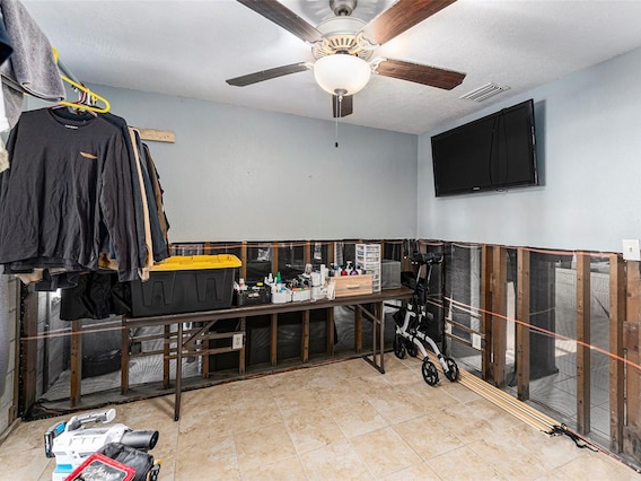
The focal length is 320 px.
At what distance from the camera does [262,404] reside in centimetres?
262

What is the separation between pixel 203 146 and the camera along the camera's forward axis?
9.99 ft

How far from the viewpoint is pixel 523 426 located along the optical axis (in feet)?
7.58

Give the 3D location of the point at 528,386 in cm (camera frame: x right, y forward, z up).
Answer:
(179, 267, -125)

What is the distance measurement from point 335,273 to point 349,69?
1914 millimetres

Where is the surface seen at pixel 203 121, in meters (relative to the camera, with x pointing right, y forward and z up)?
(-1.10, 3.03, 1.13)

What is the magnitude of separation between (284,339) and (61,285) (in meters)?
2.03

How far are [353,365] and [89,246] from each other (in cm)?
260

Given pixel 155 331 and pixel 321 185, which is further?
pixel 321 185

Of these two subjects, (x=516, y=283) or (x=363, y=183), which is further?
(x=363, y=183)

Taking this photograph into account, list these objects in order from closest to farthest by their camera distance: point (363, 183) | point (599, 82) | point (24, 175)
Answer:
1. point (24, 175)
2. point (599, 82)
3. point (363, 183)

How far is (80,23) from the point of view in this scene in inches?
74.6

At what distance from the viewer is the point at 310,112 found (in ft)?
10.7

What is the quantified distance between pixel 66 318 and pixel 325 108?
2.80 meters

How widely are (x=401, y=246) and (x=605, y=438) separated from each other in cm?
238

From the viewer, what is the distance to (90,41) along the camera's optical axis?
208 cm

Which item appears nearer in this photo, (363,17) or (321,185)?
(363,17)

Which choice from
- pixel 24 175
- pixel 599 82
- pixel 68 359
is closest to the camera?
pixel 24 175

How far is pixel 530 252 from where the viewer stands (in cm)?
267

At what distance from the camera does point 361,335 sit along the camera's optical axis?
3627 mm

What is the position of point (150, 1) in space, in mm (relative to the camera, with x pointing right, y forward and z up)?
(-894, 1699, 1261)

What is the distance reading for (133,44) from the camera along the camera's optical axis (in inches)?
83.0

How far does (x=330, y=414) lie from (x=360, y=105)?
8.98 ft
